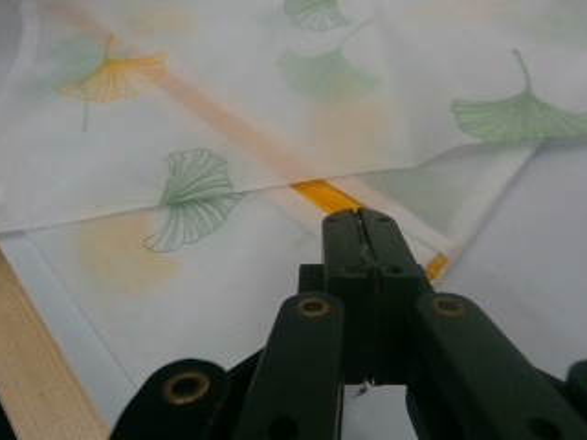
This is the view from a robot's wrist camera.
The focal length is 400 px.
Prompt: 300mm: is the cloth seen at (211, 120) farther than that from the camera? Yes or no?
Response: No

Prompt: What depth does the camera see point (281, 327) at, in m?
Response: 0.064m

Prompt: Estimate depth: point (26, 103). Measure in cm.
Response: 21.7cm

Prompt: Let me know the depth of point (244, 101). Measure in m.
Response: 0.193m

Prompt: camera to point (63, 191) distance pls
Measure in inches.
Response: 7.2in

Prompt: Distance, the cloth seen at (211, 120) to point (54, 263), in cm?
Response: 8.9cm

